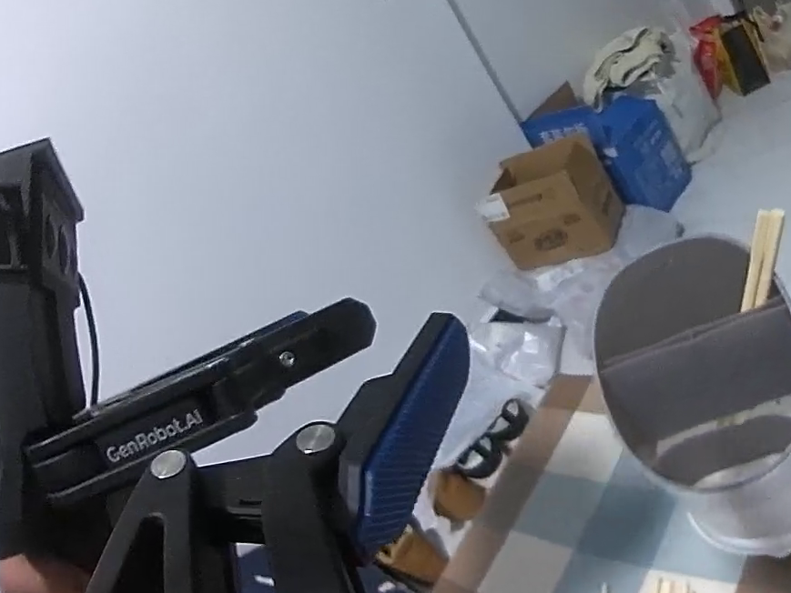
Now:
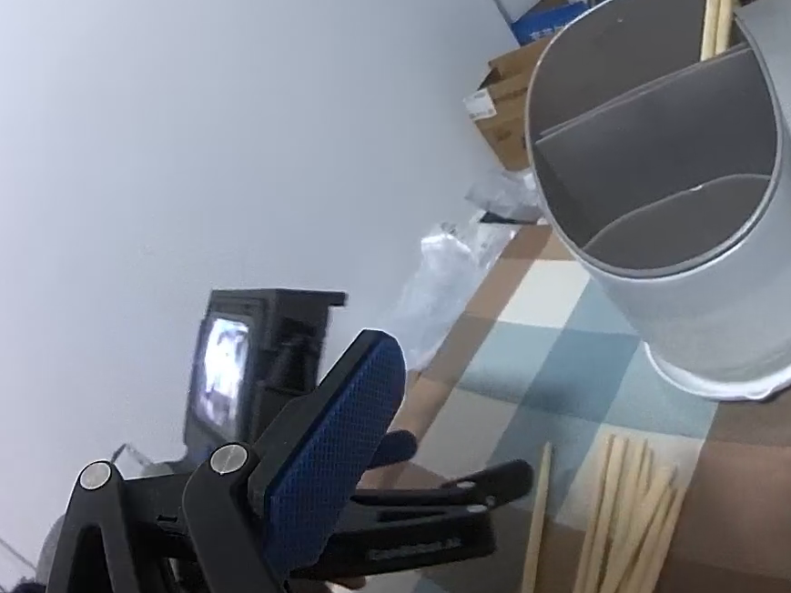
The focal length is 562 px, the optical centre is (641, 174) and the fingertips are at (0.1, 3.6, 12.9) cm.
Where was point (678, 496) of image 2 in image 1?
out of view
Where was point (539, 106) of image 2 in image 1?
[602, 340]
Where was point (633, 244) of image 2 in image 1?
[688, 463]
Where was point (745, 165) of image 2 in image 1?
[778, 400]
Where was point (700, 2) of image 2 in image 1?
[743, 259]
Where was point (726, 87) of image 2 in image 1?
[763, 336]
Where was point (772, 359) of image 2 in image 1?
out of view
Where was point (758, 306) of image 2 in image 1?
[784, 501]
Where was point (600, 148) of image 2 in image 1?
[655, 379]
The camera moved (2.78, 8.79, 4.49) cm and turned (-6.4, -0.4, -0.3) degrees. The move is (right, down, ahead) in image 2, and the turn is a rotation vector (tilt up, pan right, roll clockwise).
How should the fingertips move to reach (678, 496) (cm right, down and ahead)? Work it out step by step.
Match in image 1: out of view, so can't triangulate
Depth ~ 22.9 cm
Right of the camera ~ 1.7 cm
Down from the camera ~ 14.9 cm
From the fingertips = (right, down, depth) - fingertips = (1.7, 14.9, 22.9) - (0.1, 3.6, 12.9) = (1.6, 11.3, 10.0) cm
Between the fingers? no
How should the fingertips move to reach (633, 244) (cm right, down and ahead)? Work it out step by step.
Match in image 1: (688, 463)
Lens distortion: too large to triangulate
Depth ~ 22.4 cm
Right of the camera = (x - centre x) * depth / focal length = (633 - 641) * 22.4 / 562 = -0.3 cm
Down from the camera = (y - centre y) * depth / focal length = (244 - 174) * 22.4 / 562 = 2.8 cm
From the fingertips = (right, down, depth) - fingertips = (-0.3, 2.8, 22.4) - (0.1, 3.6, 12.9) = (-0.4, -0.8, 9.5) cm
Between the fingers? no
